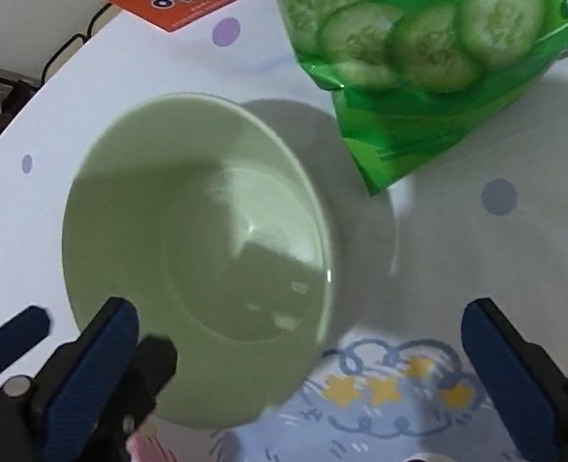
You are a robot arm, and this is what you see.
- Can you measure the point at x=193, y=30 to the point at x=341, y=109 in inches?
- About 4.6in
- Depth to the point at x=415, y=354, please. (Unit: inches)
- About 6.1in
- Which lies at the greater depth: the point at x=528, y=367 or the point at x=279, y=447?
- The point at x=279, y=447
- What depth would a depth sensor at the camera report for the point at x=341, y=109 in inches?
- About 4.8in
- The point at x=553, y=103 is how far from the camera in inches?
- About 5.0in
